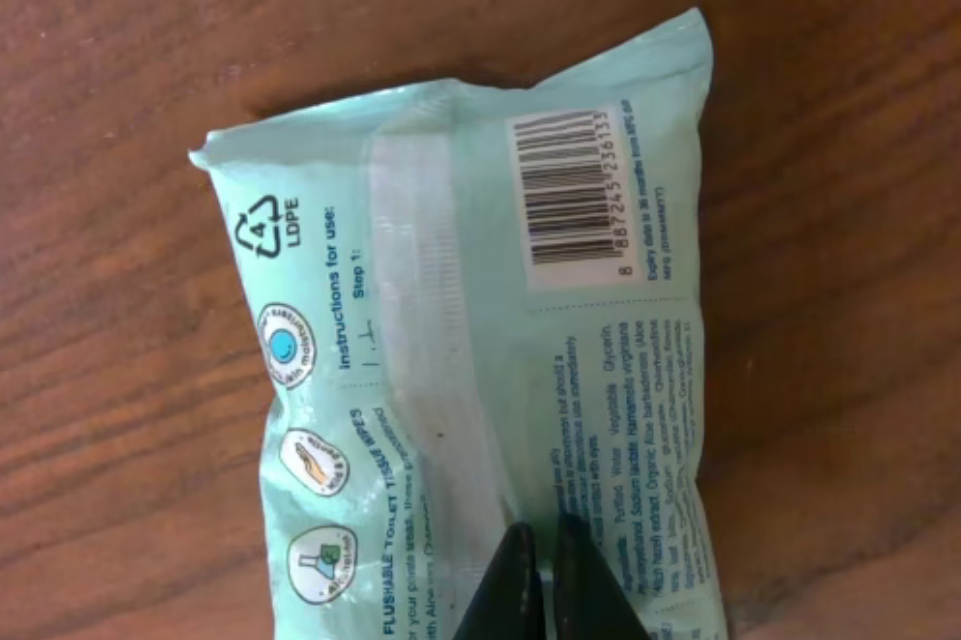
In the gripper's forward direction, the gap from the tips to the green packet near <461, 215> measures 1.6 cm.
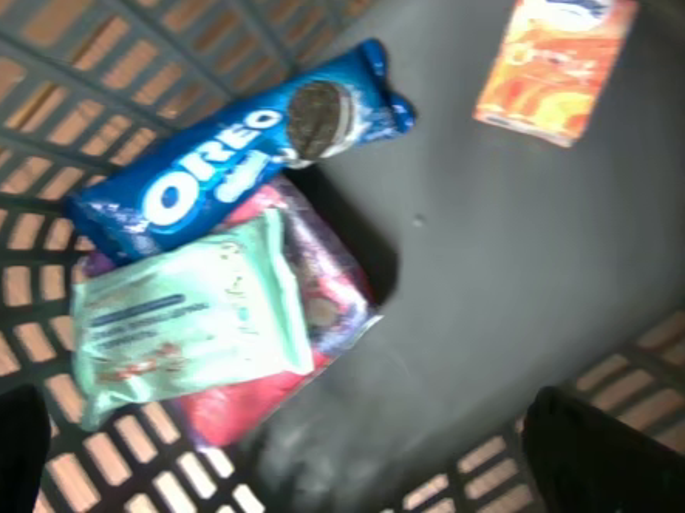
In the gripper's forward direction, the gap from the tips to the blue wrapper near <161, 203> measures 16.4 cm.
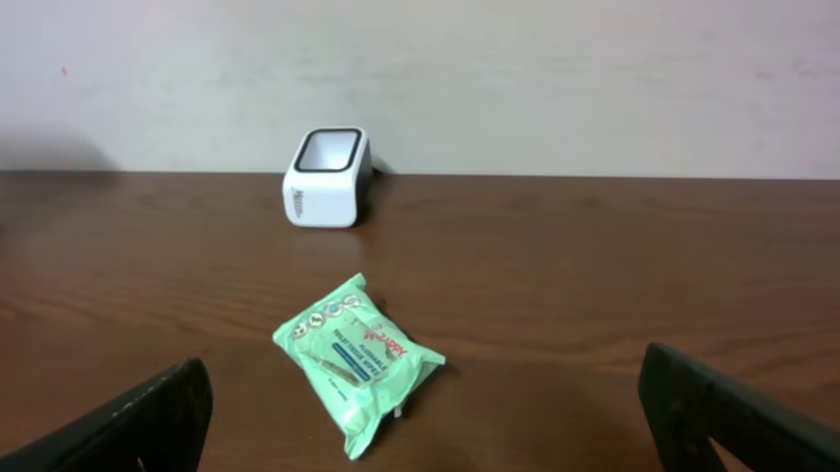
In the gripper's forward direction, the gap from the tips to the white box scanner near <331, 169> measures 39.6 cm.
